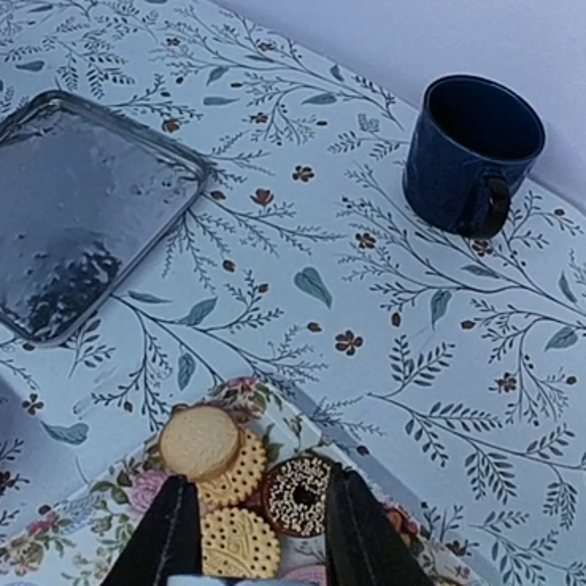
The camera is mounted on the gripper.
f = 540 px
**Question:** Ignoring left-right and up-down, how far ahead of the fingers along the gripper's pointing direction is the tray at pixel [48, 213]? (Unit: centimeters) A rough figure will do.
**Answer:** approximately 28 cm

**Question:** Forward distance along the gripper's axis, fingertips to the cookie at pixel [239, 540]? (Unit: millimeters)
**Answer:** approximately 83 mm

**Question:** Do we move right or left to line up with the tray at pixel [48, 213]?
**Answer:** left

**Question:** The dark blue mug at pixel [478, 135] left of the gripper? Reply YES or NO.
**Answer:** NO

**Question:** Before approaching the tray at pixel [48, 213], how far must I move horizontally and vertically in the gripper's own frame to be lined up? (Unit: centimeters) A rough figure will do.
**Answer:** left: 15 cm, down: 7 cm

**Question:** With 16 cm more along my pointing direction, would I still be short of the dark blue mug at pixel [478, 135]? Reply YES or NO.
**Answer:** YES

